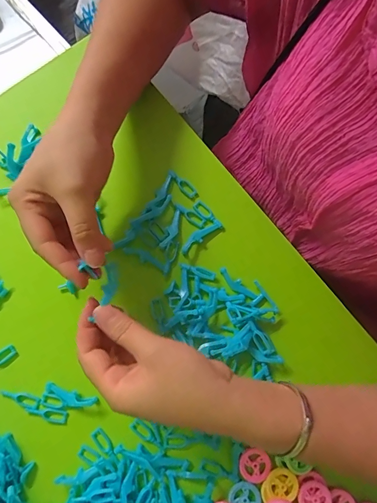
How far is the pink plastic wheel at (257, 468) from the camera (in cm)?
31.5
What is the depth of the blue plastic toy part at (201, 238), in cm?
34.8
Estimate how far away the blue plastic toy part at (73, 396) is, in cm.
32.2
